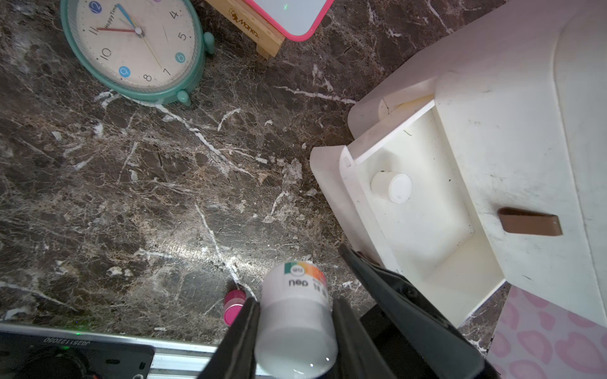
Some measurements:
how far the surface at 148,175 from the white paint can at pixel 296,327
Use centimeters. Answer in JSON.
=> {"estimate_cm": 27.9}
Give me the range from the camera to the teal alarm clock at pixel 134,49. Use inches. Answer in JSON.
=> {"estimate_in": 8.8}
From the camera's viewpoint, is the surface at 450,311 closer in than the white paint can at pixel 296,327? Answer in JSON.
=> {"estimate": false}
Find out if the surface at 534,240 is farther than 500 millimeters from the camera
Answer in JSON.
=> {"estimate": false}
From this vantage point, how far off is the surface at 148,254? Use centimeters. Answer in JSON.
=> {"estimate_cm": 27.9}
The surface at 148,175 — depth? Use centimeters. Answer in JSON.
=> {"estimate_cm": 26.8}
